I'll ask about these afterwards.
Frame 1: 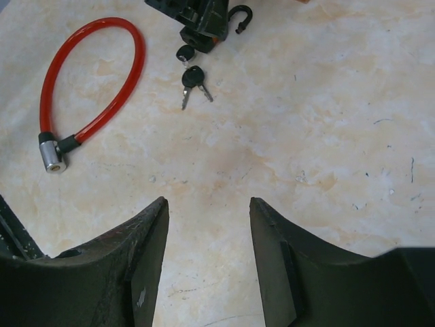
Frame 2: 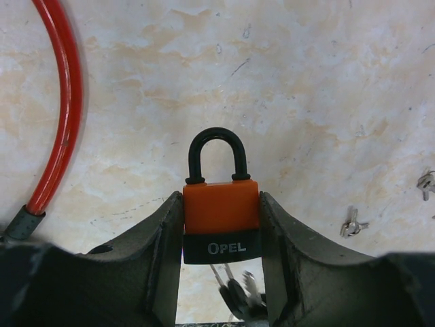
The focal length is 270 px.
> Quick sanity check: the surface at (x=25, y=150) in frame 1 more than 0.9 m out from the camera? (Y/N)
N
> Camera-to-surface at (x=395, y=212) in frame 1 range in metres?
0.243 m
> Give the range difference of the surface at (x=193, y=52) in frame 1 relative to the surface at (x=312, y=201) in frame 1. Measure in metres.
0.076 m
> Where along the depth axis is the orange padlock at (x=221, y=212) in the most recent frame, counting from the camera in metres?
0.140 m
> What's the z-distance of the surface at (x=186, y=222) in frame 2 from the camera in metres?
0.139 m
